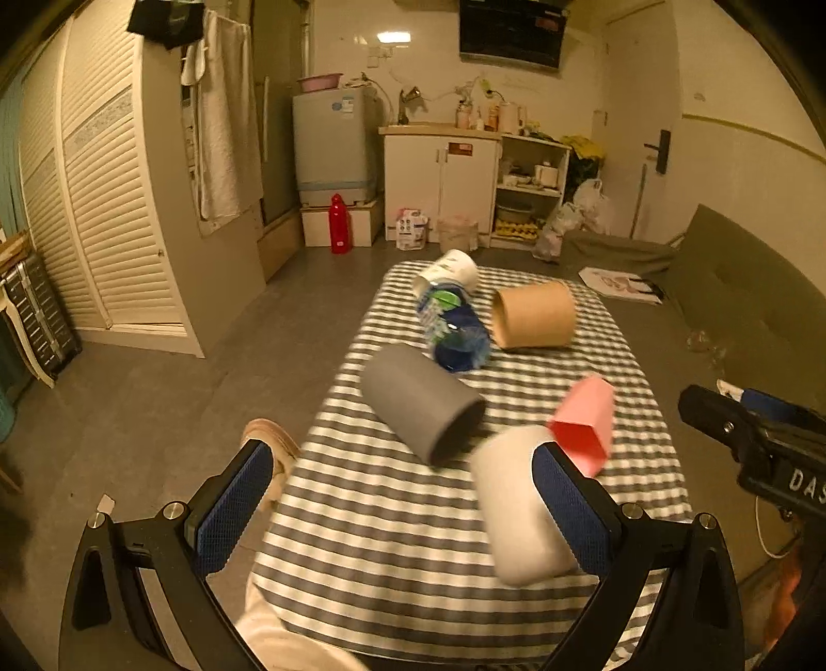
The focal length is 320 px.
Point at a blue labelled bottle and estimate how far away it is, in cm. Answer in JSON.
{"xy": [457, 338], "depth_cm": 32.1}
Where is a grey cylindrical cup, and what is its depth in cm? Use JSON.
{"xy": [428, 406], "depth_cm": 23.2}
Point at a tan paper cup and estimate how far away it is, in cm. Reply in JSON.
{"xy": [537, 315], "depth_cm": 33.8}
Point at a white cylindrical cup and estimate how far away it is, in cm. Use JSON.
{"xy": [454, 266], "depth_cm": 43.7}
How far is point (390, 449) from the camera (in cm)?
27.2
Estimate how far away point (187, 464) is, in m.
0.762
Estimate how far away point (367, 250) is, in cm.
195.0
